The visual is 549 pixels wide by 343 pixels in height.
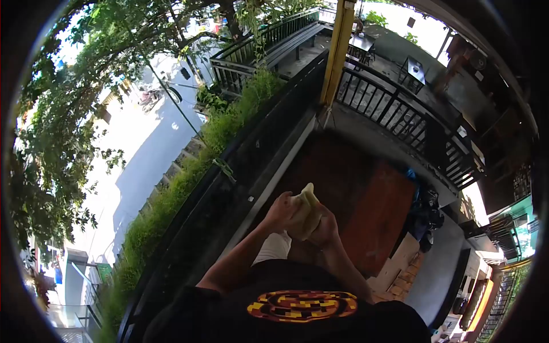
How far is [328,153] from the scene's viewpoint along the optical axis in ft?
5.495

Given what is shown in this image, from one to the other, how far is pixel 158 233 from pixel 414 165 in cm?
235.9

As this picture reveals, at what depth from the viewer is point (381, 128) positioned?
1416 millimetres

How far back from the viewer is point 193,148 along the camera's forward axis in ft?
7.689

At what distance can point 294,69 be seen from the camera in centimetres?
324.5

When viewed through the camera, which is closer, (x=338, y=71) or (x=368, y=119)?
(x=338, y=71)

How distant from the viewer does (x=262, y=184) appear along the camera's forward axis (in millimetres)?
1268

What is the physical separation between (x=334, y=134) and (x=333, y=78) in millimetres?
585

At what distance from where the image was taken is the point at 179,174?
1395 mm

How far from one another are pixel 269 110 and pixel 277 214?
24.51 inches

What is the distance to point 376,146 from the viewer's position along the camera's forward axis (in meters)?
1.371

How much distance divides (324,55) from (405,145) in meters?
1.123

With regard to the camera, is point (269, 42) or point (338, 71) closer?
point (338, 71)

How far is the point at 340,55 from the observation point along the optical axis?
0.955 m

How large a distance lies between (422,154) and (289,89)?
157.3 cm

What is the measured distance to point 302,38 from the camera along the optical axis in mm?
2945

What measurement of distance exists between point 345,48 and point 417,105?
7.291ft

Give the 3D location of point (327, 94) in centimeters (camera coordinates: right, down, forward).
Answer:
(42.6, -66.4, 129.9)

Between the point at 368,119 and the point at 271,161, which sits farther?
the point at 368,119

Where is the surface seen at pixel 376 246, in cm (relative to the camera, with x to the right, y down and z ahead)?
(83.8, 59.7, 120.6)

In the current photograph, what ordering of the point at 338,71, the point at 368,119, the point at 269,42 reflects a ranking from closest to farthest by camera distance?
the point at 338,71 < the point at 368,119 < the point at 269,42

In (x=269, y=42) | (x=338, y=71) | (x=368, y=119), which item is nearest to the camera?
(x=338, y=71)

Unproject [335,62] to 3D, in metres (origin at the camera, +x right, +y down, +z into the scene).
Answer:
(0.431, -0.802, 1.020)
